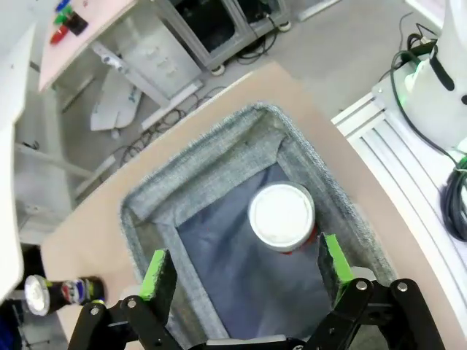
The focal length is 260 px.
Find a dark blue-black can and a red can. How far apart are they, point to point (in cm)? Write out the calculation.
Dark blue-black can: at (69, 291), depth ≈ 30.3 cm
Red can: at (281, 216), depth ≈ 18.6 cm
Gap in the image plane ≈ 30.1 cm
Depth gap = 30.3 − 18.6 = 11.7 cm
Straight-line distance = √(gap in the image plane² + depth gap²) = √(30.1² + 11.7²) = 32.3 cm
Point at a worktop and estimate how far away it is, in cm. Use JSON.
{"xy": [88, 233], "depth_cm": 40.9}
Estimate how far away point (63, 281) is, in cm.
30.9
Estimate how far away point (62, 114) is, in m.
2.038
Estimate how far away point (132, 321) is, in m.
0.089
